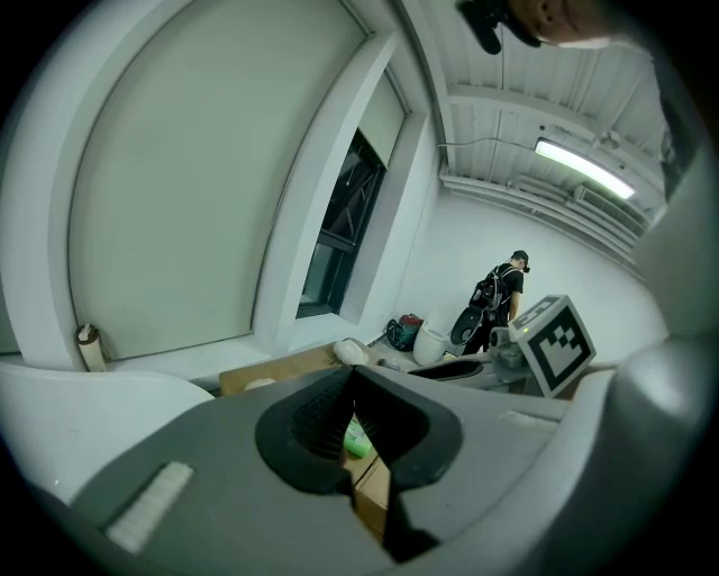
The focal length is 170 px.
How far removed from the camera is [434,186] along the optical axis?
198.0cm

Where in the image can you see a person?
(500,295)

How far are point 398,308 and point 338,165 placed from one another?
2177 millimetres

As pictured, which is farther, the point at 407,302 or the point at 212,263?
the point at 407,302

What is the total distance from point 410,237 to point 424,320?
4.372ft

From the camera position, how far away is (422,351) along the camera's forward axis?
2034 millimetres

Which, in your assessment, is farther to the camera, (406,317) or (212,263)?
(406,317)

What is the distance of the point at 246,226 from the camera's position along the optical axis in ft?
2.057

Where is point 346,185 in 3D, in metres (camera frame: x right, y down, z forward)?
(-0.078, -0.819, 1.258)

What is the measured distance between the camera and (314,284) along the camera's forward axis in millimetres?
1480

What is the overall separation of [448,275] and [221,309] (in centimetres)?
264.1

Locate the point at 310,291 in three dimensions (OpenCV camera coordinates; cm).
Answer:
(-40.5, 5.3, 147.8)

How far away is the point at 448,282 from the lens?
2.360 metres

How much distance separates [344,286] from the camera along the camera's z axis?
1553 millimetres

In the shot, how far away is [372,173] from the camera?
4.461 feet

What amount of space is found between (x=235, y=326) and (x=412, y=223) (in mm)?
1801

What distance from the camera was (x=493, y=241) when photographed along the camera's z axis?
2.066 m

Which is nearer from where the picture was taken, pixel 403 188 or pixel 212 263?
pixel 212 263
